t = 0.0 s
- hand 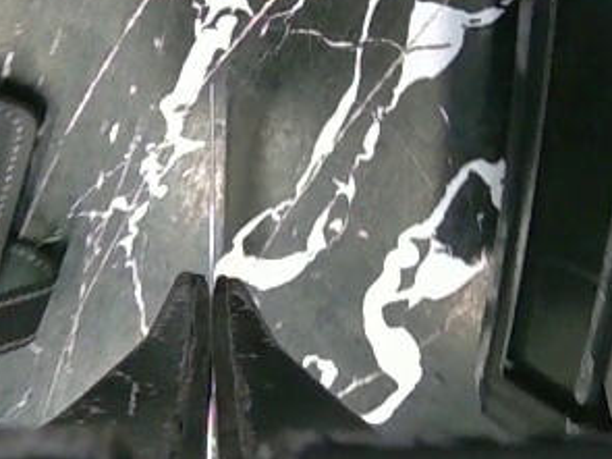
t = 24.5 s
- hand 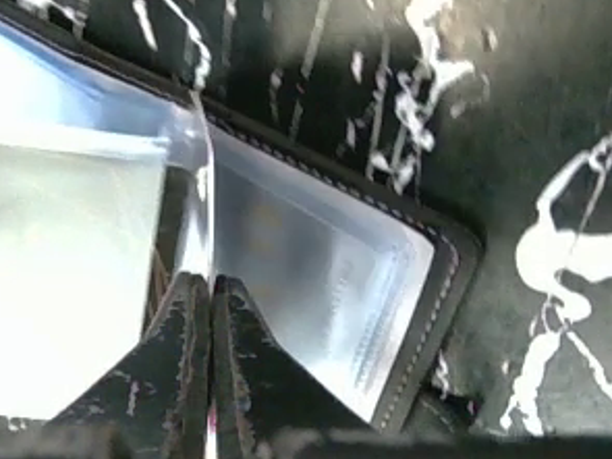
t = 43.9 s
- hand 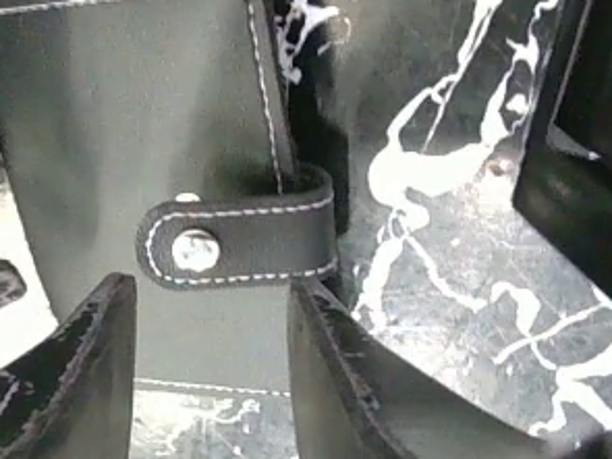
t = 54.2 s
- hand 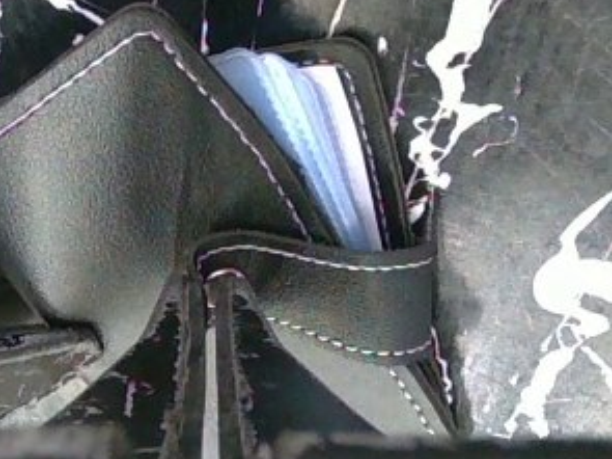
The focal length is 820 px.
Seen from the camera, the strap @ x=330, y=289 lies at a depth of 5.7 inches.
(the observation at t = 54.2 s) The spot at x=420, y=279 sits 5.7 inches from the camera.
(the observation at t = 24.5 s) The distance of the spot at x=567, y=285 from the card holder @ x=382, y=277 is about 1.4 inches.
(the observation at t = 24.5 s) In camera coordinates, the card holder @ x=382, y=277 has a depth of 6.7 inches.
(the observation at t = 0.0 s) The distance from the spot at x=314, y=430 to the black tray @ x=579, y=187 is 3.8 inches.
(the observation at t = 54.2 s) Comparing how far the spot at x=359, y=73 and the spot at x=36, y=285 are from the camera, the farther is the spot at x=36, y=285.
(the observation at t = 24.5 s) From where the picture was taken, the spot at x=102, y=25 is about 7.2 inches away.
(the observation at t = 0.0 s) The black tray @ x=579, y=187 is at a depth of 6.2 inches.
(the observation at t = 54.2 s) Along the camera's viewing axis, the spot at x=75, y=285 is 6.1 inches out.
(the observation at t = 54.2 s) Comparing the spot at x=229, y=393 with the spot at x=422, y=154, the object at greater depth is the spot at x=422, y=154.
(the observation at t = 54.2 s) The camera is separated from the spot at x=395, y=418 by 6.4 inches.
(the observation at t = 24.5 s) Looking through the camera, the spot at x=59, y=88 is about 7.6 inches away.
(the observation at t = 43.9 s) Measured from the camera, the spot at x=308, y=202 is 6.5 inches away.
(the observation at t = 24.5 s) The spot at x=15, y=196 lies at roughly 6.9 inches from the camera.
